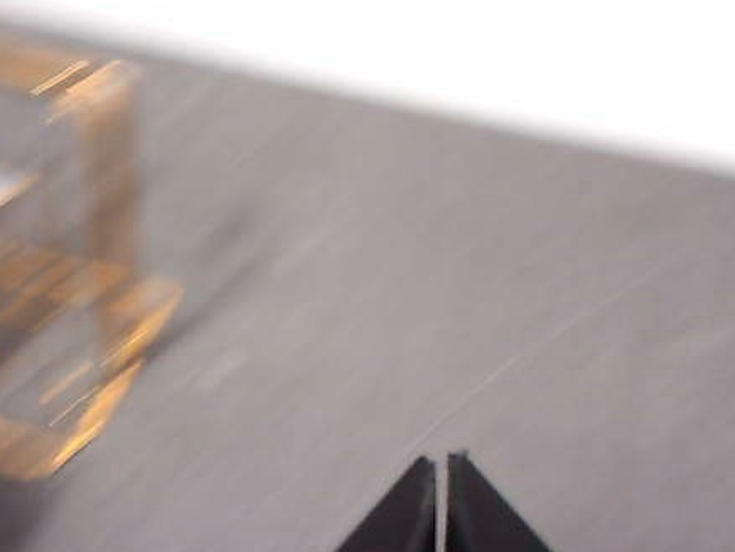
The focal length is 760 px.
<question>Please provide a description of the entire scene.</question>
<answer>The photograph is blurred by motion and shows a plain grey surface, with a bright white area beyond its upper edge. At the left, partly out of view, is a yellowish-orange object that looks like an open frame. Two dark, pointed gripper fingers extend into view from the bottom.</answer>
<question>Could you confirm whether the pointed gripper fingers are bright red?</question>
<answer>No, they are black.</answer>
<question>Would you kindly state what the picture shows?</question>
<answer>The picture shows a motion-blurred view of a grey surface with a yellowish-orange, frame-like object at the left and the dark tips of a gripper at the bottom.</answer>
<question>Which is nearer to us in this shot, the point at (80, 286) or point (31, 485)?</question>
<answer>point (31, 485)</answer>
